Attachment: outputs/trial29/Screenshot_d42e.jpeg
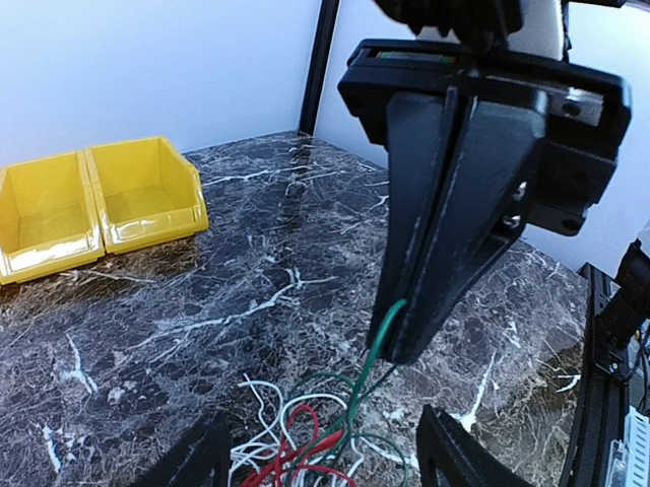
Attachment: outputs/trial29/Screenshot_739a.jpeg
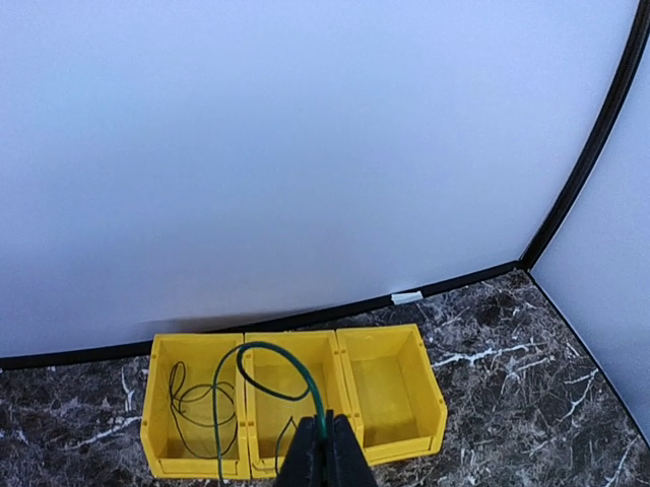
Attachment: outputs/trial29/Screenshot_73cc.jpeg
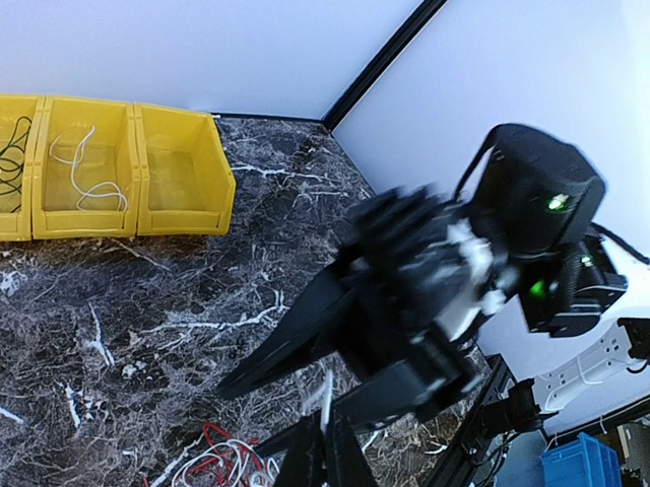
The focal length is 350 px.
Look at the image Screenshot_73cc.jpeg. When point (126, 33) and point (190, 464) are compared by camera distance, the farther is point (126, 33).
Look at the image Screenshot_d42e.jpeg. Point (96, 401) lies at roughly 8 inches from the camera.
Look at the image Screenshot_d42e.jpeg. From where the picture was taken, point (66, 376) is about 9 inches away.
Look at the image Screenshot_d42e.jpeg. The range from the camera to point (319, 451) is 9 inches.
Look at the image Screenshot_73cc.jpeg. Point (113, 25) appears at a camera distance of 14 inches.
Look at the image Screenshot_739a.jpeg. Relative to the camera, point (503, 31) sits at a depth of 13 inches.
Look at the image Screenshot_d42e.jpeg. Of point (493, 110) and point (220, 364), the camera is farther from point (220, 364).
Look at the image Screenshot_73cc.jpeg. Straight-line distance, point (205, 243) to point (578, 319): 16 inches.
